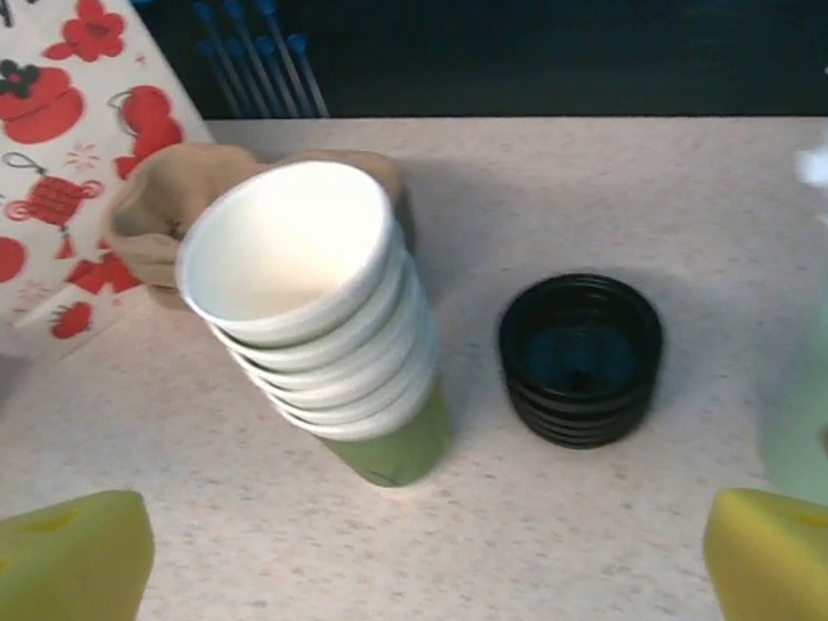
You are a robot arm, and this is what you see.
A person stands across from the camera looking straight at it. To that person, is the cup on the right or left side of the black lid?
right

If I poke the cup on its right side, will it slide toward the centre of the photo?
no

Answer false or true: in the wrist camera view, the gripper is to the right of the black lid.
false

